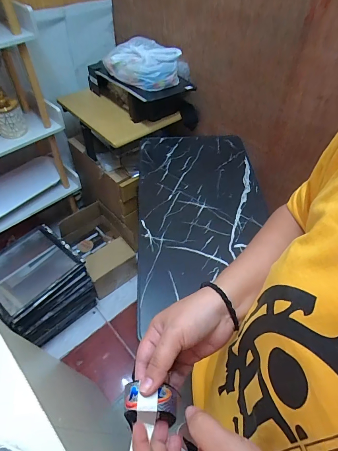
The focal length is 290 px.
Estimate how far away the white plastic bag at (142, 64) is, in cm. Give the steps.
Endpoints: (103, 59), (178, 84)
Actual size: about 30.3 cm
Size in the image = sqrt((178 - 103)^2 + (84 - 59)^2) = 79 px
Distance = focal length * actual size / size in the image = 290 * 30.3 / 79 = 111.2 cm
